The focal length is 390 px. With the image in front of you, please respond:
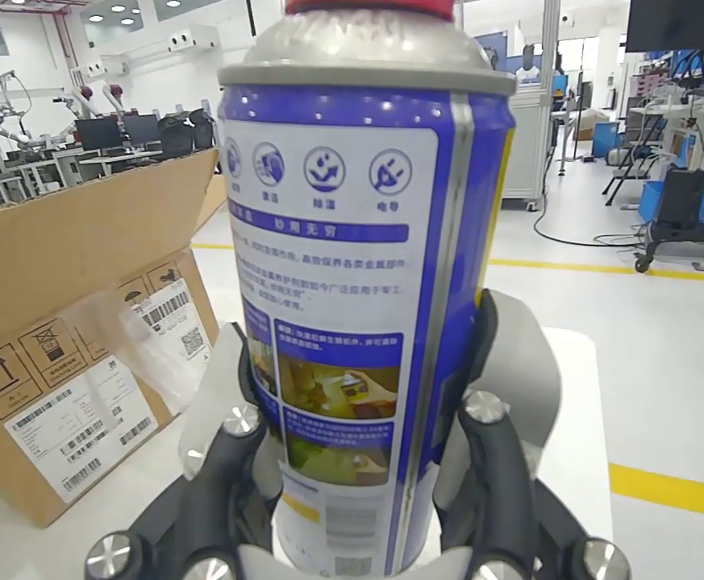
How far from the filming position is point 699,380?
1195 mm

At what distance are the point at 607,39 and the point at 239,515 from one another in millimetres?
6939

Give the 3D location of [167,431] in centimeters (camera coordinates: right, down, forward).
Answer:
(-18.9, 14.3, 38.0)

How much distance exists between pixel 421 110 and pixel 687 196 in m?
2.867

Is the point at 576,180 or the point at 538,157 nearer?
the point at 538,157

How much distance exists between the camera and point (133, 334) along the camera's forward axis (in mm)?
353

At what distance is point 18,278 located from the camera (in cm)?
25.6

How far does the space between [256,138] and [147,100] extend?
25.566ft

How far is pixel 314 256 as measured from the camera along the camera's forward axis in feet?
0.239

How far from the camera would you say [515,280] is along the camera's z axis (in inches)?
82.19

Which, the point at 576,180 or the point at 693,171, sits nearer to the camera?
the point at 693,171

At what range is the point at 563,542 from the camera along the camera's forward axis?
0.209 feet

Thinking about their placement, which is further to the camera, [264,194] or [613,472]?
[613,472]

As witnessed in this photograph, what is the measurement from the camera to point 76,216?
272 mm

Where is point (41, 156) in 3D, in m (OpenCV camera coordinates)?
(-4.202, -1.800, 5.283)

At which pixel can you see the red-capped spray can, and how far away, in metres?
(350,197), 0.068 metres

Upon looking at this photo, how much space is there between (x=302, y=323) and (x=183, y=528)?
0.043 metres

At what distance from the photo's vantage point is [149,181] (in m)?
0.306
